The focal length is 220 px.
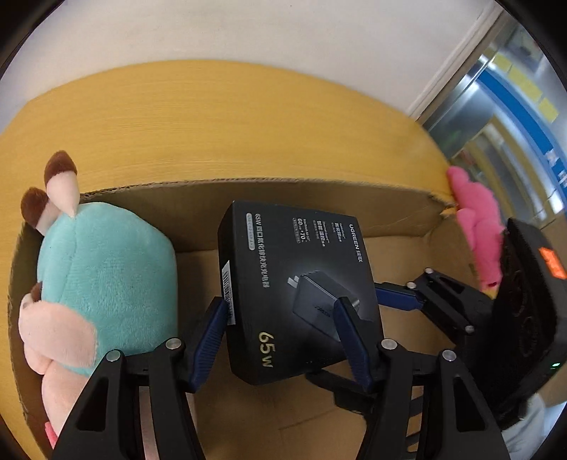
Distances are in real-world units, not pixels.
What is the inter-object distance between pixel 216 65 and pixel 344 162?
0.377 m

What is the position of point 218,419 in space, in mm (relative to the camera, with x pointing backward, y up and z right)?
(-122, -134, -47)

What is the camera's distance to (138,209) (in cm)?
11.5

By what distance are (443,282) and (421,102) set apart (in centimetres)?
82.2

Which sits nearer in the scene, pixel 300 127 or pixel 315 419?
pixel 315 419

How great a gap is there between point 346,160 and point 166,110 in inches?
11.28

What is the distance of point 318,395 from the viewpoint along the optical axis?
154 mm

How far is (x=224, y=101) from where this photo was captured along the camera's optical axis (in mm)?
290

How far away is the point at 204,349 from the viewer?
7.6cm

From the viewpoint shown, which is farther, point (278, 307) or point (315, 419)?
point (315, 419)

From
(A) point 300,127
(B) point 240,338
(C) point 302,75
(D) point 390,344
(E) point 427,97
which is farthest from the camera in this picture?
(E) point 427,97

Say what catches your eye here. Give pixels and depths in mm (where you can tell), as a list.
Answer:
- teal plush toy (102, 283): 65 mm
- black charger box (297, 283): 121 mm
- pink plush (478, 234)
- open cardboard carton (301, 191): 147 mm
- glass door (513, 117)

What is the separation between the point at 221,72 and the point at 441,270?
0.537m

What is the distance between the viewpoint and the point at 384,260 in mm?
237

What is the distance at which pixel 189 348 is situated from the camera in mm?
72

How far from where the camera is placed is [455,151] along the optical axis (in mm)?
579

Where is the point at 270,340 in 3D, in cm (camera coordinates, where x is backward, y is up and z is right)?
(-10.3, -4.9, -0.5)

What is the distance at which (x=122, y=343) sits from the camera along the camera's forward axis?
0.066m
